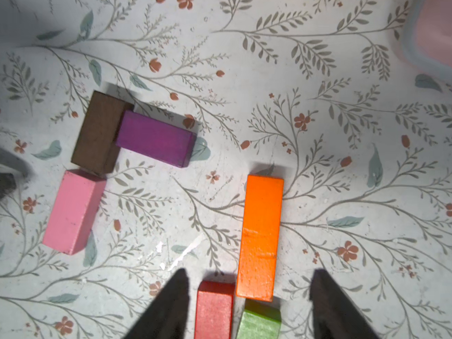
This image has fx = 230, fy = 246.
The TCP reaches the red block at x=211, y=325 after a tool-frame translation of 0.03m left, 0.11m down and 0.04m forward.
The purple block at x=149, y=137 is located 0.14m from the end effector's fingertips.
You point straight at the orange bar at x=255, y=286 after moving 0.00m right and 0.08m down.
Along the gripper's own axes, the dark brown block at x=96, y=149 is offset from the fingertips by 0.13m left, 0.00m up and 0.11m forward.
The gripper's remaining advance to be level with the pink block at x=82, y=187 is 0.09m.
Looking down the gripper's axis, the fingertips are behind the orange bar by 0.05m.
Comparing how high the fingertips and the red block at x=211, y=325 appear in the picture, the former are higher.
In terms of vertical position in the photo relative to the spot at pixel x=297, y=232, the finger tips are further down.
